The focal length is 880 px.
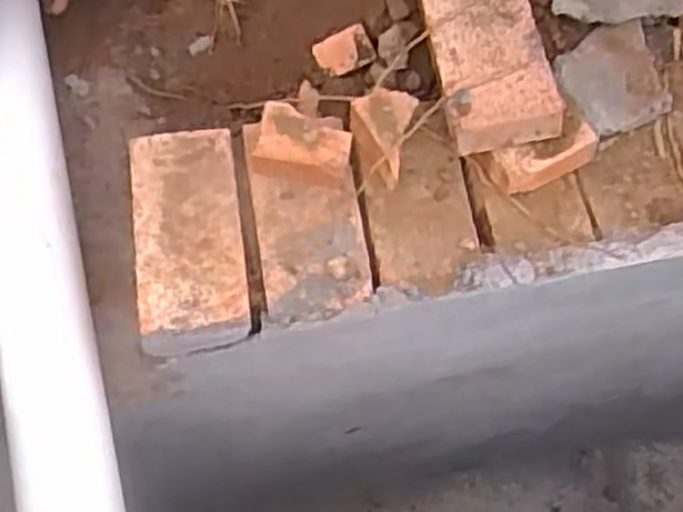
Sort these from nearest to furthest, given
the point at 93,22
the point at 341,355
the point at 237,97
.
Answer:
the point at 341,355, the point at 237,97, the point at 93,22

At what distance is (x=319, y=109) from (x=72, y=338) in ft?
1.273

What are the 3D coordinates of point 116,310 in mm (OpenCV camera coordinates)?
(-279, 67, 1093)

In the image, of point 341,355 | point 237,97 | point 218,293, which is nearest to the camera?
point 218,293

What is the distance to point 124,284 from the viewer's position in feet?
3.595

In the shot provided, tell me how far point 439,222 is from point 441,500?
55.43 inches

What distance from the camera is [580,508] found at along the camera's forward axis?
2.148 metres

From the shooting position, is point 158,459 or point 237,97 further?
point 158,459

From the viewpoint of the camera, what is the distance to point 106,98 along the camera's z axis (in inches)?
48.84

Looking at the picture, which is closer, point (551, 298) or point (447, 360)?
point (551, 298)

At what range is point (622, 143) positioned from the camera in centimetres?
98.1

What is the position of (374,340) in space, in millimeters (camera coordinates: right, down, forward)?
(37, 94, 979)

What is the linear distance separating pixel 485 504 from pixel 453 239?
140.9 centimetres

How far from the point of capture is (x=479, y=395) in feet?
4.499

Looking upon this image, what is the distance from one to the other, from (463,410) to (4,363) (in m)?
0.748

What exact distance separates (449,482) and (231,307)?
4.754 feet

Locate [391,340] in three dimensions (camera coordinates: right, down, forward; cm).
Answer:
(5.7, 9.5, 99.1)

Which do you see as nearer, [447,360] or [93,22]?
[447,360]

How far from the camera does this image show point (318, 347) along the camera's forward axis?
0.964 m

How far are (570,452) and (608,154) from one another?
1370 millimetres

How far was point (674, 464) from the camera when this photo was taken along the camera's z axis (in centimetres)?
220.0

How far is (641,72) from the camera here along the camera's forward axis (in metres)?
0.991

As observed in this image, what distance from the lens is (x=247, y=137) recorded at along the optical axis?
38.52 inches
